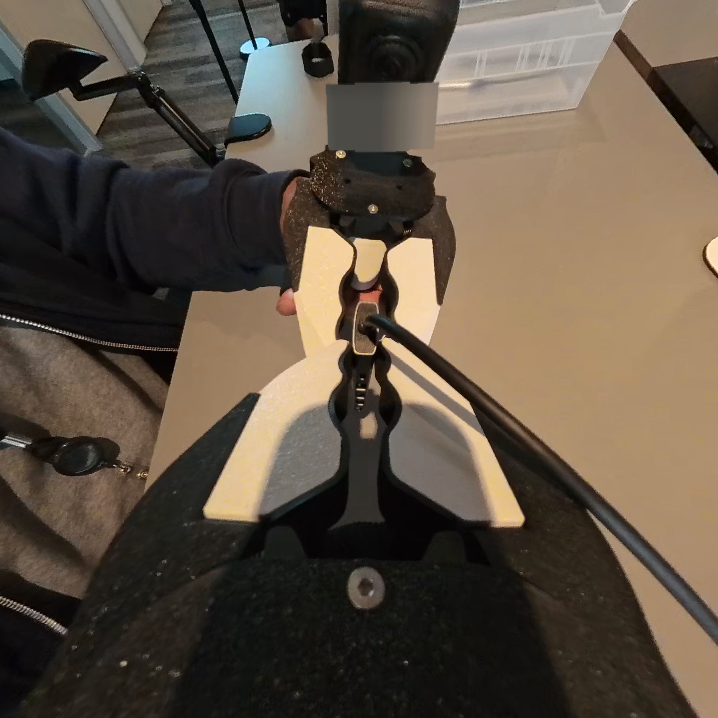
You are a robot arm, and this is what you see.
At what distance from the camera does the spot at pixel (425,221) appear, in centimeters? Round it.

19 cm

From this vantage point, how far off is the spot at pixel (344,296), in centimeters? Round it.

20 cm

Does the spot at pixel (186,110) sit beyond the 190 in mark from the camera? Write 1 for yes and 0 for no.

0

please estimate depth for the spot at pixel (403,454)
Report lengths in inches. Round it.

3 in

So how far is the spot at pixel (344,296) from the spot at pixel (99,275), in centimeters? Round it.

30 cm

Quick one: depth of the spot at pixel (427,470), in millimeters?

73 mm

